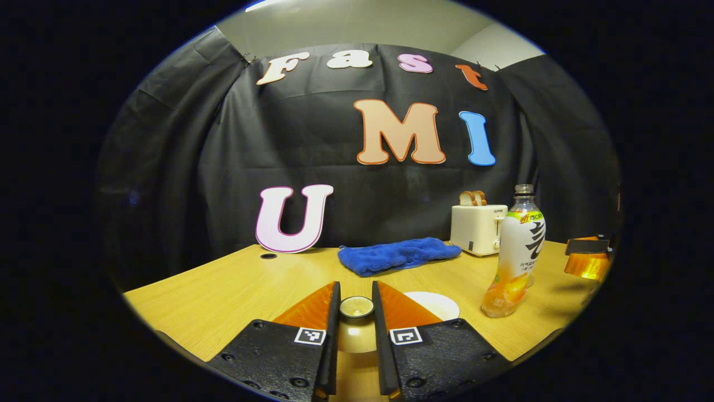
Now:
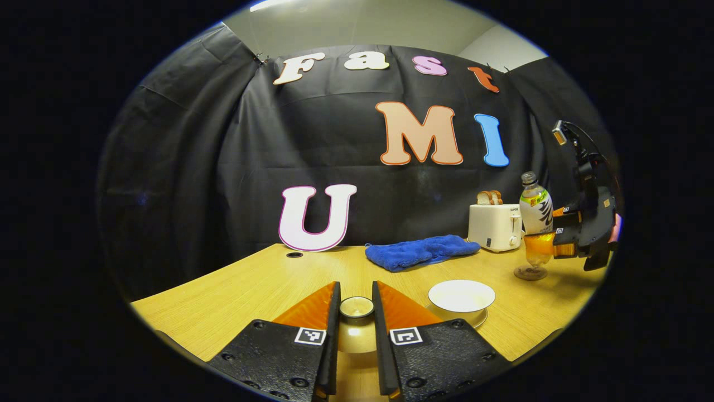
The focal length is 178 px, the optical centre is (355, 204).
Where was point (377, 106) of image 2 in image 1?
[355, 104]
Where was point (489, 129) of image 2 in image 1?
[475, 127]
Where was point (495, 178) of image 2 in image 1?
[480, 178]
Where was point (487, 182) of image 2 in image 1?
[472, 182]
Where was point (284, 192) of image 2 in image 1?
[262, 192]
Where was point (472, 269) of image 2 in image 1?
[450, 275]
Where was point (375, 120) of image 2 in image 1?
[353, 118]
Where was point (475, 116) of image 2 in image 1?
[460, 114]
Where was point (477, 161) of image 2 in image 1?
[461, 160]
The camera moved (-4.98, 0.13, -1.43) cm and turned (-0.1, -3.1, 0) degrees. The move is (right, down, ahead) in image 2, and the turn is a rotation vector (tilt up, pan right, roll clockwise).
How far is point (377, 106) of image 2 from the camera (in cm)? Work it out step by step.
In image 1: (355, 104)
Lens distortion: too large to triangulate
Estimated depth ~ 62.4 cm
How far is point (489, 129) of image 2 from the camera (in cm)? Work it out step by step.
In image 1: (475, 127)
Lens distortion: too large to triangulate
Estimated depth ~ 59.8 cm
